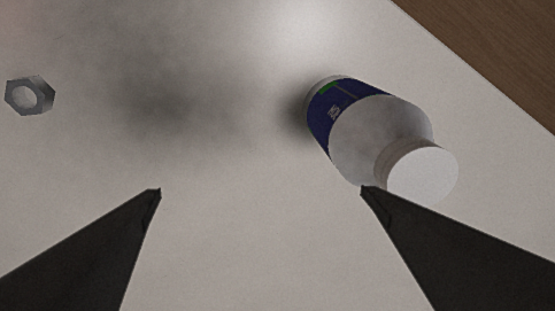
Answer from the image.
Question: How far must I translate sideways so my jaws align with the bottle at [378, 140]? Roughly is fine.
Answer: Probably 2 inches right.

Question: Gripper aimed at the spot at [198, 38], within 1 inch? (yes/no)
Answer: No.

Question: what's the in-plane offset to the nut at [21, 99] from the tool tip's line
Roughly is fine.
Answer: Adjust 7 inches left and 1 inch up.

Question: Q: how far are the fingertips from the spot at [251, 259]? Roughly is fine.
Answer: The gap is 8 inches.

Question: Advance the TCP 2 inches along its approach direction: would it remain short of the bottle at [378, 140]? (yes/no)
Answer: No.

